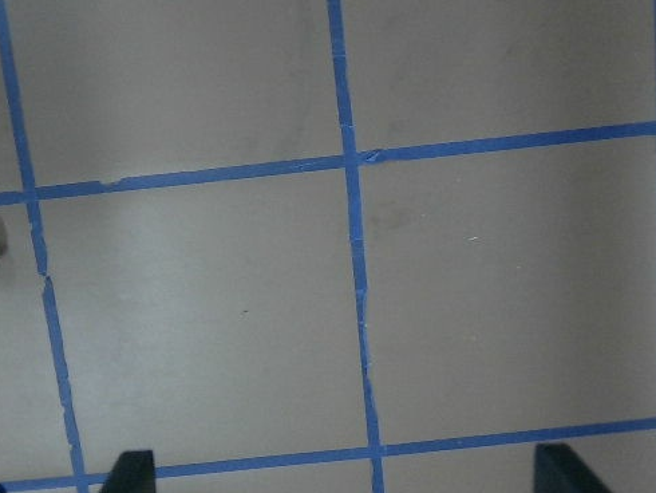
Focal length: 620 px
true distance the spot at x=580, y=378 to the spot at x=477, y=442 - 9.8 centimeters
the spot at x=367, y=117 ↔ the spot at x=649, y=291 distance - 26.2 centimeters
viewer distance to the spot at x=317, y=51 - 45.5 centimeters
sensor-to-spot at x=190, y=296 distance - 48.2 centimeters
the spot at x=649, y=291 observed depth - 50.4 centimeters
